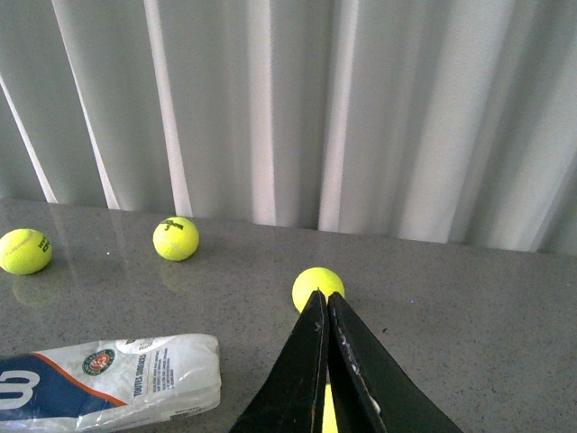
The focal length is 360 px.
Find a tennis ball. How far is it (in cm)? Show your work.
Position in the image: (24, 248)
Endpoints: (26, 229), (26, 274)
Apparent size = 274 - 229 = 45 px
Real size ≈ 6.6 cm
Distance from the camera = focal length * real size / apparent size = 360 * 6.6 / 45 = 52.8 cm
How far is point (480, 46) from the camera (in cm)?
48.4
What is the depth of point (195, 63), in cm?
55.3
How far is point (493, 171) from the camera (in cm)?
61.0
